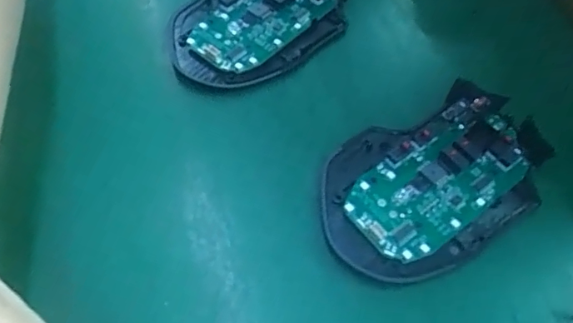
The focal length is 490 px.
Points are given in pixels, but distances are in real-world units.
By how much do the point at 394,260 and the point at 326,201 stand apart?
0.038 m

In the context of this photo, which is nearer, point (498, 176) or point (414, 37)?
point (498, 176)

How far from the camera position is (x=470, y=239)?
21.2cm

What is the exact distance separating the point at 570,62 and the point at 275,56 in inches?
10.87

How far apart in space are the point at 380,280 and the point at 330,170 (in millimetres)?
55

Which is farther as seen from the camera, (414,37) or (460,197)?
(414,37)

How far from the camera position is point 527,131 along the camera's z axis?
233 millimetres

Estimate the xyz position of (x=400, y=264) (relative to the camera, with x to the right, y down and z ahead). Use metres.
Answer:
(0.047, 0.043, 0.202)

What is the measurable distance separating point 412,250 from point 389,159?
4.3 cm

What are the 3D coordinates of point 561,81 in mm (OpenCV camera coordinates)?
(230, -67, 408)

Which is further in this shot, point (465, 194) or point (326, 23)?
point (326, 23)

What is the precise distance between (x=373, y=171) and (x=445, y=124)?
45 millimetres

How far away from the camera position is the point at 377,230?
204 mm

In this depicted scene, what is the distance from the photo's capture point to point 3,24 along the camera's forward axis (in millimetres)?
183

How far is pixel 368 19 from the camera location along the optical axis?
11.93 inches

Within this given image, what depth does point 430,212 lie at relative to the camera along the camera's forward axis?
213 millimetres

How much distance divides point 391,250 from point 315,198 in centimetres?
4.2

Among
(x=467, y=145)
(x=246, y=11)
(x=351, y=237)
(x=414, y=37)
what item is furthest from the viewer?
(x=414, y=37)

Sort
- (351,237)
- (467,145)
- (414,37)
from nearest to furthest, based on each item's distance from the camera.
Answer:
(351,237) → (467,145) → (414,37)

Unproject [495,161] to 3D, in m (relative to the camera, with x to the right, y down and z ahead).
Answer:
(0.098, 0.000, 0.228)

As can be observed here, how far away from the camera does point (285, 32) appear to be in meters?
0.269

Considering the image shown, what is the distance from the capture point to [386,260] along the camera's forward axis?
203 mm

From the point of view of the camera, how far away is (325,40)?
277 millimetres
